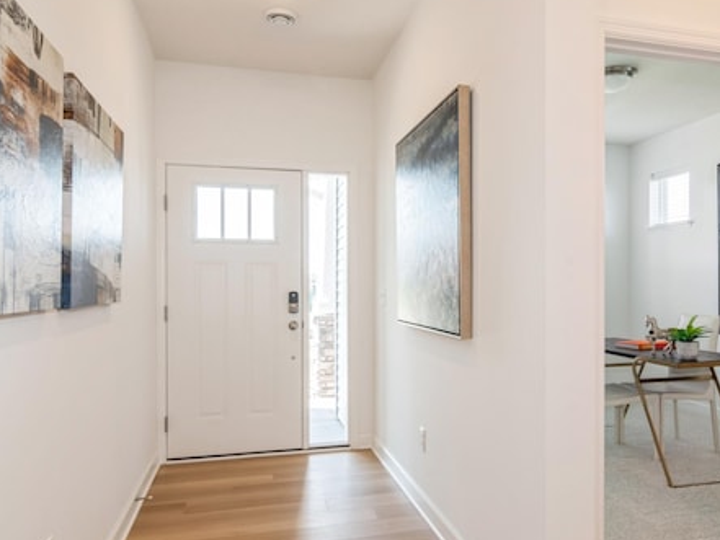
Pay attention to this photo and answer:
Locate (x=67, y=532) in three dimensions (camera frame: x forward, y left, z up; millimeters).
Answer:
(1966, 960, -872)

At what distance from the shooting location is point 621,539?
2448 millimetres

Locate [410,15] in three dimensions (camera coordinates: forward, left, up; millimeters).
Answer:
(3210, -287, 1394)

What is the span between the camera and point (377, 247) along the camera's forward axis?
4.07 metres

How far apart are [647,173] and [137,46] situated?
475 centimetres

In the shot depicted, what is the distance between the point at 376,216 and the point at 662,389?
7.31 ft

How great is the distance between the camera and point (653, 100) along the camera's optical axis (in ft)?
14.6

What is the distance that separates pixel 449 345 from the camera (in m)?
2.55

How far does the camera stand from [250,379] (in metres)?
4.07

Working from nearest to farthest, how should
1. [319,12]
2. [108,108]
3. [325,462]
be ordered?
1. [108,108]
2. [319,12]
3. [325,462]

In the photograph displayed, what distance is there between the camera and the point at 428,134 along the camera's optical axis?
275 cm

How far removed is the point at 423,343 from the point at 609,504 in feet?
4.23

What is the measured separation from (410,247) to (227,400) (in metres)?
1.84

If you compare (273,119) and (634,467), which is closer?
(634,467)

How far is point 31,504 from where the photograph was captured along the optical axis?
1.66m

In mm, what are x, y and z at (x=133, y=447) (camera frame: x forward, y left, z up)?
(3100, 1178, -936)

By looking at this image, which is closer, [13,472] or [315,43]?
[13,472]

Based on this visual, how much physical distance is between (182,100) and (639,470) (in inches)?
149

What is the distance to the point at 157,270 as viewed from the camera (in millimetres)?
3928

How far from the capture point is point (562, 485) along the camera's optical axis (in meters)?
1.67

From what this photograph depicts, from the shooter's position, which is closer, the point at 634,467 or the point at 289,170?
the point at 634,467

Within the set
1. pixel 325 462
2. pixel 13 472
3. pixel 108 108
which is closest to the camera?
pixel 13 472

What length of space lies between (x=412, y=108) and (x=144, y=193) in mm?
1679
